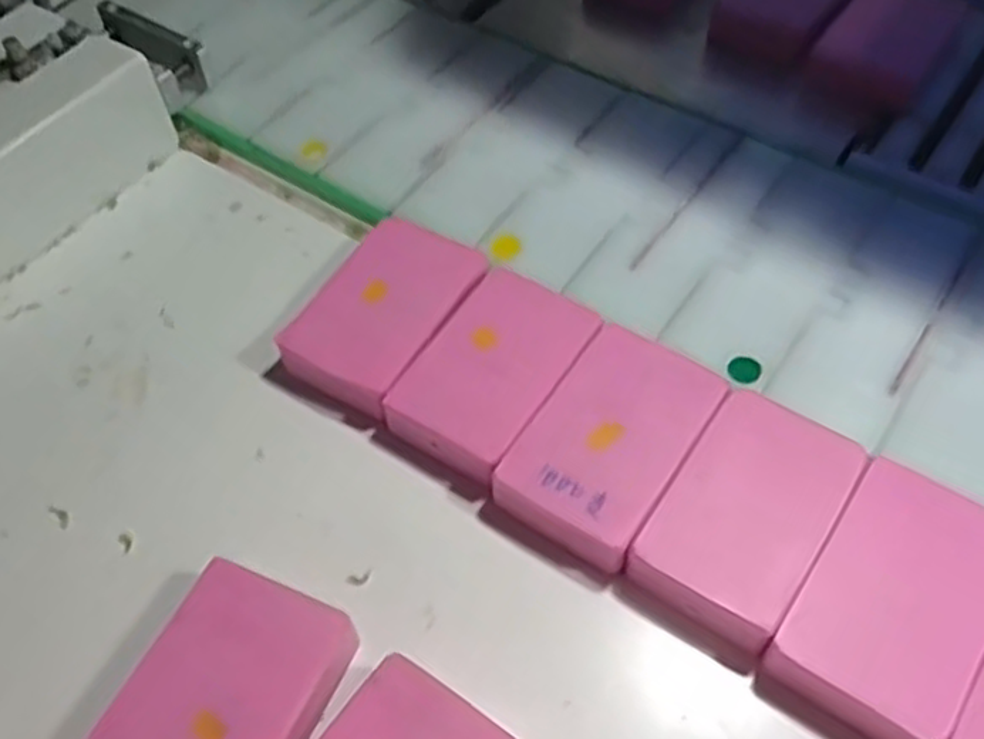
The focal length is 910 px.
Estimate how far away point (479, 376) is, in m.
0.286
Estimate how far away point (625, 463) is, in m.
0.270
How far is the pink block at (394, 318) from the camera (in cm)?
31.1
